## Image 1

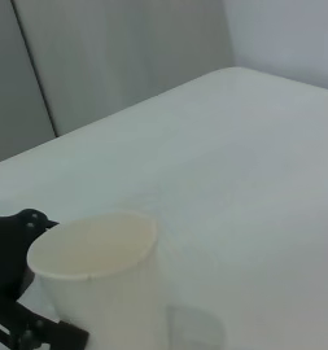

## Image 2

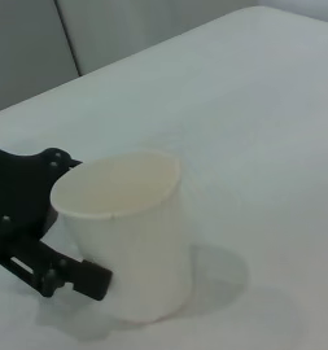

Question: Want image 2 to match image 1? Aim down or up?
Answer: Up.

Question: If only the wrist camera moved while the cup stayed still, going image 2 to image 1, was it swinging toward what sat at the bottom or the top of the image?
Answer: The top.

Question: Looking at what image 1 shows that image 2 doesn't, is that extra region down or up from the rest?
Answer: Up.

